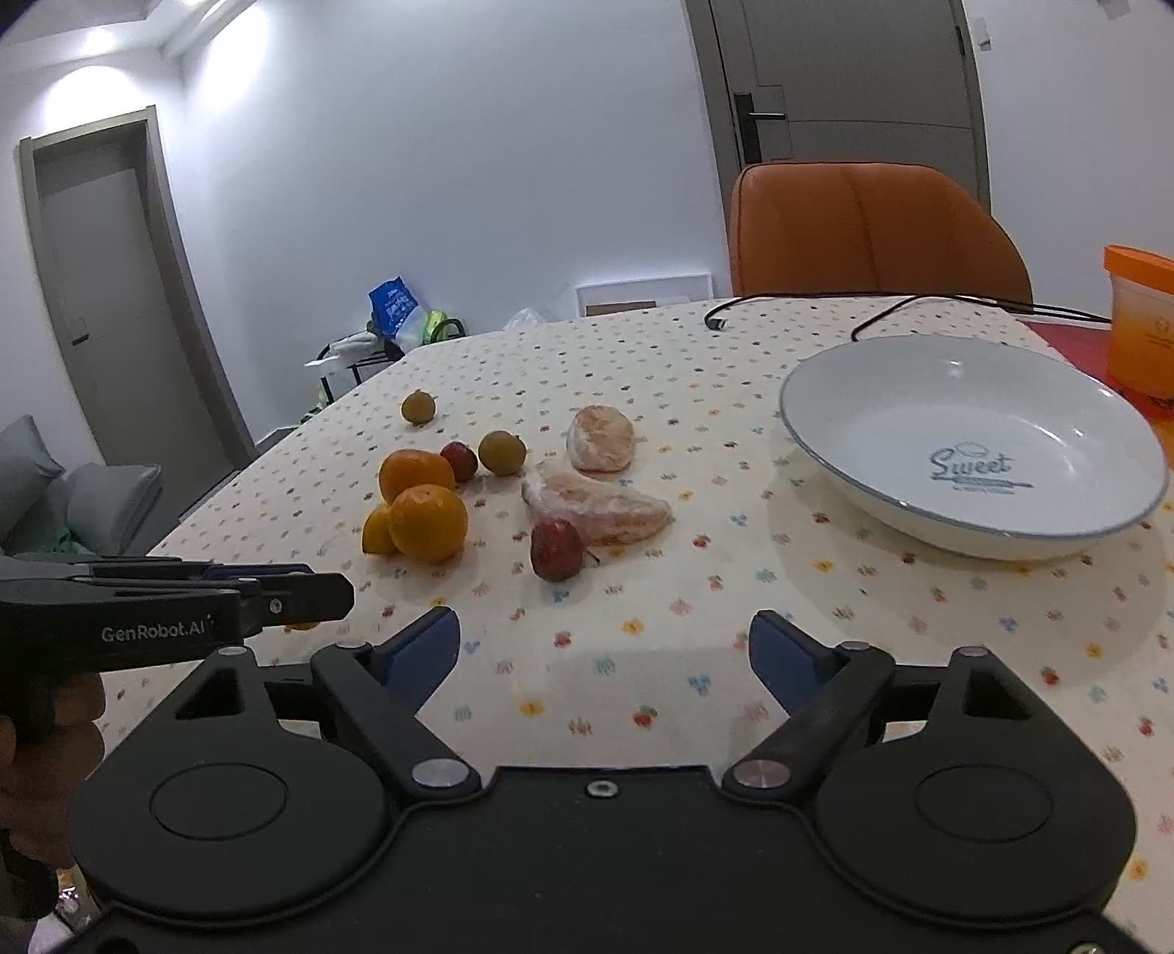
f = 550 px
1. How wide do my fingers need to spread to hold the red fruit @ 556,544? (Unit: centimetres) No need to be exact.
Looks like 2cm.
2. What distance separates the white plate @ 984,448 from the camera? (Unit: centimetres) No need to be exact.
It's 24cm away.
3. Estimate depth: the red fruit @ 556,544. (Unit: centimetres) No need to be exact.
Its depth is about 23cm.
